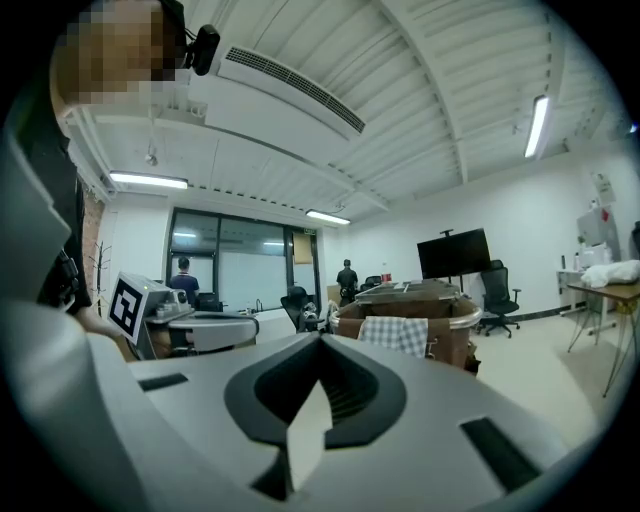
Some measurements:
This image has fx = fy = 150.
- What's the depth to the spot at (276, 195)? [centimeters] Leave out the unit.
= 298
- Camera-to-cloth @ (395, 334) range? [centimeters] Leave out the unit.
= 30
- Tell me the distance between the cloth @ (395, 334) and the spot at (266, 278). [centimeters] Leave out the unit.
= 337
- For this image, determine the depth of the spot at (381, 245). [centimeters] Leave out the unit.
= 365
